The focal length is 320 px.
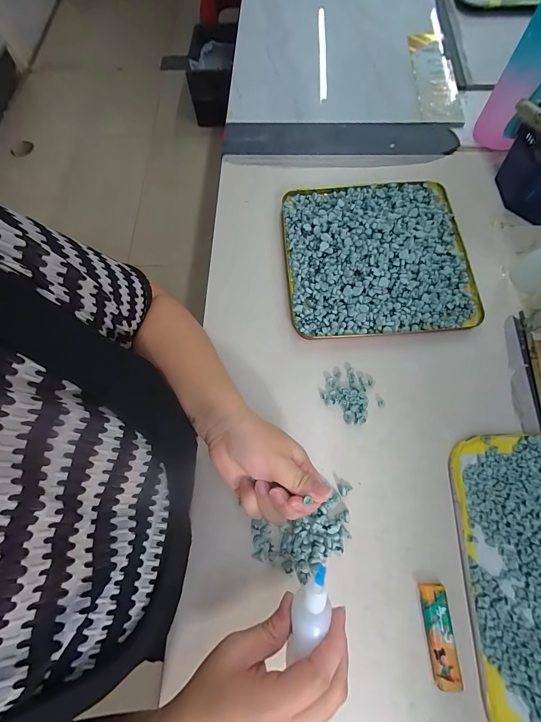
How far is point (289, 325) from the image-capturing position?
0.416m

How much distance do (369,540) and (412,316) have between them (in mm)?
262

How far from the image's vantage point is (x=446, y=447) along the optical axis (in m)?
0.357

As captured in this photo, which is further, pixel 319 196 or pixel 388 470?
pixel 319 196

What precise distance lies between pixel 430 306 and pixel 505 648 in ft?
1.145

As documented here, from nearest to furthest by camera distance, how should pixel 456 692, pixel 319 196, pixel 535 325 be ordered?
pixel 456 692, pixel 535 325, pixel 319 196

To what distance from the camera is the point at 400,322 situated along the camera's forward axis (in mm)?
399

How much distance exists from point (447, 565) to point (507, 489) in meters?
0.098

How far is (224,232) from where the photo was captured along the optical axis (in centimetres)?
60.1

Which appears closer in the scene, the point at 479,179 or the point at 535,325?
the point at 535,325

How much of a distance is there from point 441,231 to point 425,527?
0.375 metres

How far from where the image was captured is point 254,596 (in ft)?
1.070

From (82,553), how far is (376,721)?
0.300 meters

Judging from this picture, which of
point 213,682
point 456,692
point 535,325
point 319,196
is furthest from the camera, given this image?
point 319,196

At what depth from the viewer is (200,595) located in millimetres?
323

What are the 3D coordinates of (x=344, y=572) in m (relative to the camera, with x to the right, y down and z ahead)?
(0.075, 0.213, 0.322)

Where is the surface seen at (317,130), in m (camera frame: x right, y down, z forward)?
(0.080, -0.396, 0.548)

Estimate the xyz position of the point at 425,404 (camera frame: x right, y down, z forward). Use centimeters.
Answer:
(18.2, 5.0, 37.4)

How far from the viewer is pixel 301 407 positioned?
38.0 centimetres

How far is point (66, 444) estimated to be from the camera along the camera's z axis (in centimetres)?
21.9

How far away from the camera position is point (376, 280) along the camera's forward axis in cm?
39.6

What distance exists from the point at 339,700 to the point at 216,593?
0.153m

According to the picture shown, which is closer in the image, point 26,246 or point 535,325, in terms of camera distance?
point 26,246
